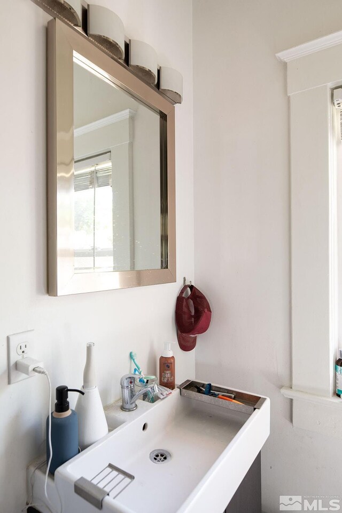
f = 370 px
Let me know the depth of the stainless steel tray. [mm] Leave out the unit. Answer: 1144
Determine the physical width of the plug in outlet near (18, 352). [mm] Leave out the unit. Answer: 59
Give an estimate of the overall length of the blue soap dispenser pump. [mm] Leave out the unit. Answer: 190
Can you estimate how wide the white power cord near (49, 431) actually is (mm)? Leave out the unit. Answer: 5
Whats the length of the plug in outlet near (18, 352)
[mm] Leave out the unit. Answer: 118
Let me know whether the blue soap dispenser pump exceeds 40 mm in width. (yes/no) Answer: yes
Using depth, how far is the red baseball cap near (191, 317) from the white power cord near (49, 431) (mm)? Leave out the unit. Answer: 668
